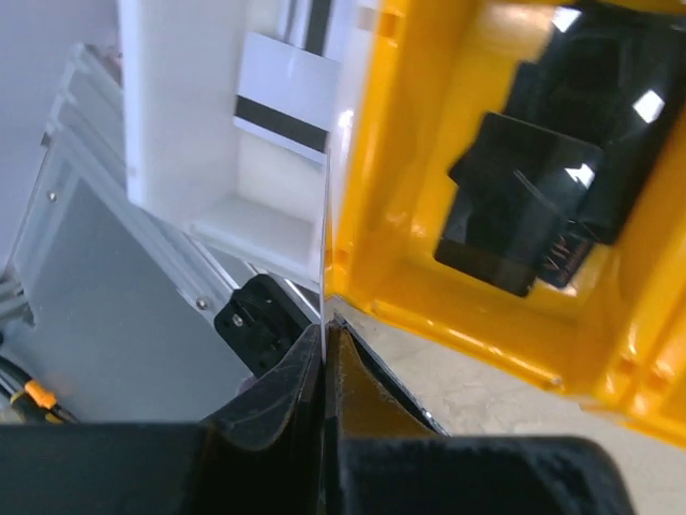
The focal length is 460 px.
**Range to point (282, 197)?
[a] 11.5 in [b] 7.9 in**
[a]

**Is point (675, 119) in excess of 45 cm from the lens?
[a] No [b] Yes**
[a]

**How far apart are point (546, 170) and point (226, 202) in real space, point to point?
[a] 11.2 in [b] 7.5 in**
[b]

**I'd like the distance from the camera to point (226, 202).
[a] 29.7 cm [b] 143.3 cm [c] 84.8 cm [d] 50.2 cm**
[a]

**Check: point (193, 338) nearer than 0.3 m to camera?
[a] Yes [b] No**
[b]

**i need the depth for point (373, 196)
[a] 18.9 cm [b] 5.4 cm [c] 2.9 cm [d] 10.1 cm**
[a]

